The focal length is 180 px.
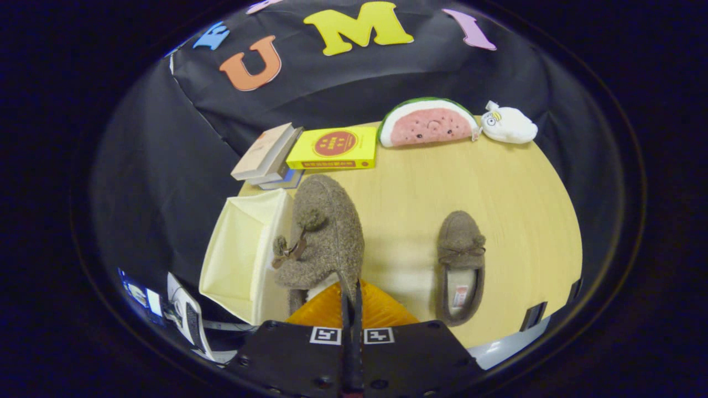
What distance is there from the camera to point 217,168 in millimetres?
778

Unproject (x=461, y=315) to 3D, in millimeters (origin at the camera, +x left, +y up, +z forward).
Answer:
(-157, -201, 182)

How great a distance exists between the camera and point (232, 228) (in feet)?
1.120

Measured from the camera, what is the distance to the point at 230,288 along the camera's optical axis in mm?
283

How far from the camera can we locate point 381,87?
58.2cm

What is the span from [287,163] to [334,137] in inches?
6.86

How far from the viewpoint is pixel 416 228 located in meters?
0.351

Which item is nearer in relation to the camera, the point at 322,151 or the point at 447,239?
the point at 447,239

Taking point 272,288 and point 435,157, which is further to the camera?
point 435,157

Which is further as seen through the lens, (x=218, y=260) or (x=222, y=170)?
(x=222, y=170)

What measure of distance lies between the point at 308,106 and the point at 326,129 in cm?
26.3

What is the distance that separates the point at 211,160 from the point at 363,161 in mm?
916

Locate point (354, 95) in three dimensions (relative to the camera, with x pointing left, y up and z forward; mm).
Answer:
(22, 520, 627)

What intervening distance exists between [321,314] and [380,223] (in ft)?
1.007

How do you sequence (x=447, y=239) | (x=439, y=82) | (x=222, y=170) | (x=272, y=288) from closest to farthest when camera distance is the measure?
1. (x=272, y=288)
2. (x=447, y=239)
3. (x=439, y=82)
4. (x=222, y=170)

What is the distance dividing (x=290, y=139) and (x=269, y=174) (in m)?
0.195

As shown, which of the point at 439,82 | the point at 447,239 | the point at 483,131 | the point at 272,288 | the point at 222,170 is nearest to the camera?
the point at 272,288

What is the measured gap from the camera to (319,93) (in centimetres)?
62.0

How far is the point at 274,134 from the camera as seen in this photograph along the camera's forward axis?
591 millimetres

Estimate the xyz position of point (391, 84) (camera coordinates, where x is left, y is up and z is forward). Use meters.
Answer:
(-0.130, 0.550, 0.566)

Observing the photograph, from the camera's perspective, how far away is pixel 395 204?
0.399 meters

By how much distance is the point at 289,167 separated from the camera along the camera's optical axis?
537 millimetres

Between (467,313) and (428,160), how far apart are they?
43.7 centimetres
